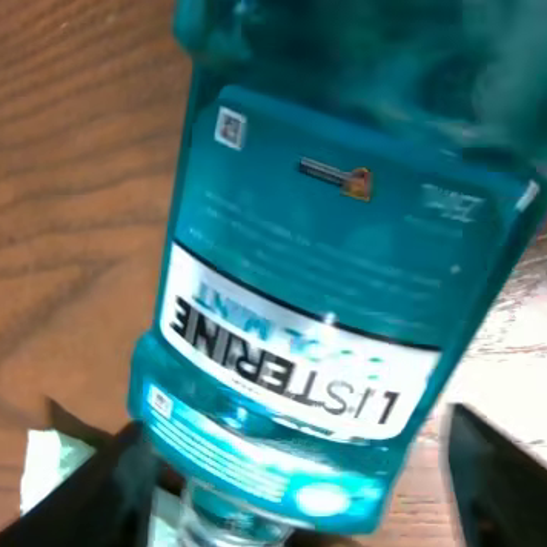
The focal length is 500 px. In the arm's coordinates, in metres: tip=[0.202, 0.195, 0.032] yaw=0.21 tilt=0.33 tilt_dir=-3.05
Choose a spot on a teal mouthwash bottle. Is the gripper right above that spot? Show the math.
Teal mouthwash bottle: at (384, 109)
Spot straight below the gripper: (342, 339)
Gap right in the image ≈ 0.014 m
Gap up in the image ≈ 0.064 m
Image right, in the arm's axes = (cos(yaw), sin(yaw)) = (cos(0.21), sin(0.21)) = (0.978, 0.208)
Image up, in the arm's axes = (-sin(yaw), cos(yaw)) = (-0.208, 0.978)
Move = gap right * image right + gap up * image up = 0.014 * (0.978, 0.208) + 0.064 * (-0.208, 0.978) = (0.000, 0.066) m
New position = tip + move = (0.202, 0.195) + (0.000, 0.066) = (0.202, 0.261) m
Length of the move = sqrt(0.000^2 + 0.066^2) = 0.066 m
Lined up (within 0.02 m)? 0.066 >= 0.02, so no
